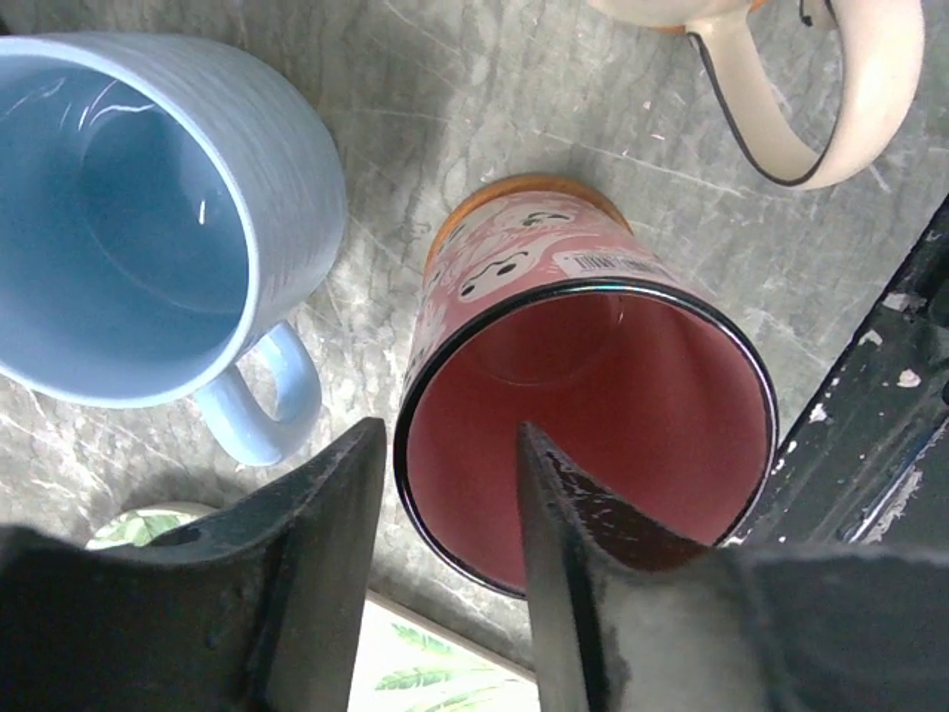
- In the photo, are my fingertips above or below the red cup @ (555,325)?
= below
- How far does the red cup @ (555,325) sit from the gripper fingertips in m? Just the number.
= 0.102
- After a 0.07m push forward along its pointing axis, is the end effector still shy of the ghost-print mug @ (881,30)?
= no
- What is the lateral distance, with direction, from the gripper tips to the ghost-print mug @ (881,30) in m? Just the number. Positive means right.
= 0.078
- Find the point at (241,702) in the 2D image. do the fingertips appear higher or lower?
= higher
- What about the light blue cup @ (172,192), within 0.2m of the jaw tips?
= yes
